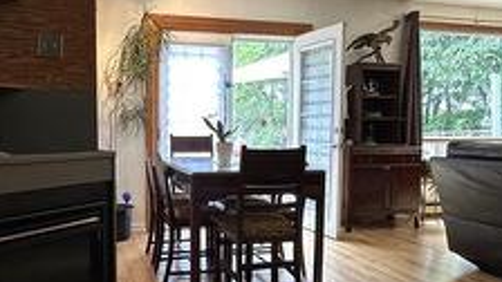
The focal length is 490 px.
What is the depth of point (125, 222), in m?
4.27
